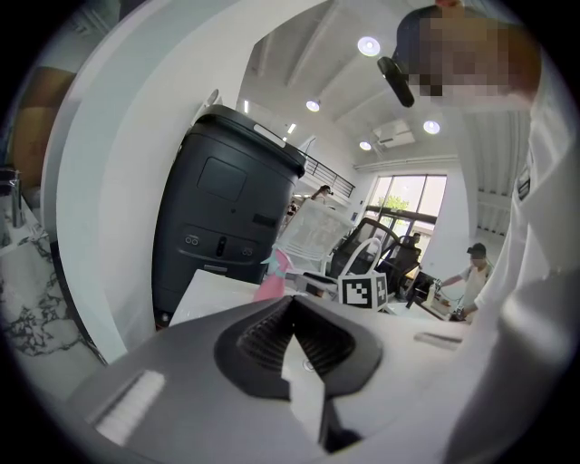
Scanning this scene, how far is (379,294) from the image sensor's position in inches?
7.77

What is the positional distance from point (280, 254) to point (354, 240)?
79.9 centimetres

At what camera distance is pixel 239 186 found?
47.6cm

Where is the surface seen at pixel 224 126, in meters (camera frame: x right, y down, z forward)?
(-0.239, -0.369, 0.379)

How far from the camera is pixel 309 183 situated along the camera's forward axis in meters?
5.716

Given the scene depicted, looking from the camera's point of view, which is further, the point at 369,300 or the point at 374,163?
the point at 374,163

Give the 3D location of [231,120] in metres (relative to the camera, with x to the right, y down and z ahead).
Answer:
(-0.192, -0.350, 0.340)

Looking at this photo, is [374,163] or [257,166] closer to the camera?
[257,166]

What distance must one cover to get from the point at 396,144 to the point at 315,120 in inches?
134.28

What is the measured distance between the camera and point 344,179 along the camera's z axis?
6213 millimetres

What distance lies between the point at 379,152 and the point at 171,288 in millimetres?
7031

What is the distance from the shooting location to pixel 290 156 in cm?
48.7

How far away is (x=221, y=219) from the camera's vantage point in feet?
1.570

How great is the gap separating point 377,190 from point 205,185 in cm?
700.9

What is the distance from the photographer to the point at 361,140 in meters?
5.041

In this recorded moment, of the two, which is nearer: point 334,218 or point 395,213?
point 334,218

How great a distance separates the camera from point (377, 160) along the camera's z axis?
5120 millimetres

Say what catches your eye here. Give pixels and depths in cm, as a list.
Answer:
- black bin (227,227): 50.0 cm
